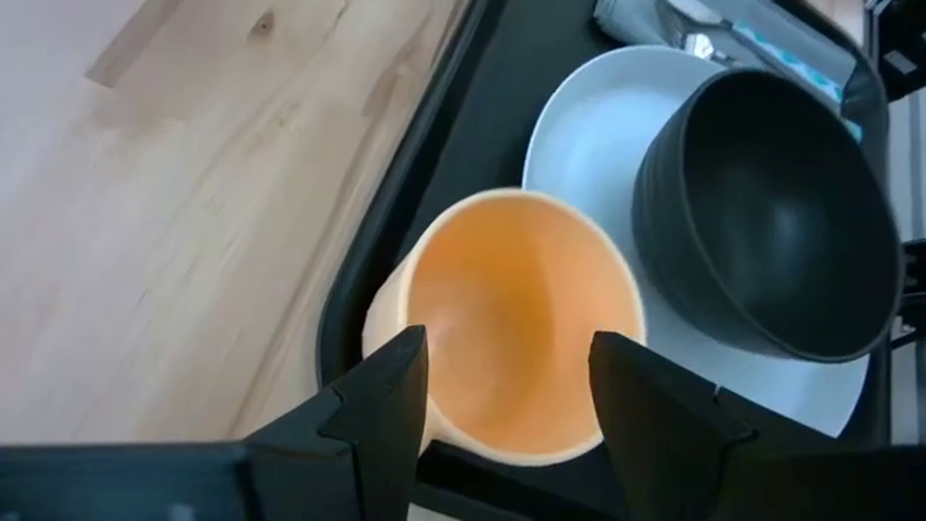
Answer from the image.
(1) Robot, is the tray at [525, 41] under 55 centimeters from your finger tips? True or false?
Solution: True
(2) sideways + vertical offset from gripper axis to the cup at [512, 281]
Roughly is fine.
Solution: Right 1 centimeter / down 2 centimeters
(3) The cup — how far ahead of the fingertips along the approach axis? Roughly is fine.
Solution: 10 centimeters
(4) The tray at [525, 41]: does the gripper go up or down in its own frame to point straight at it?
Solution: Up
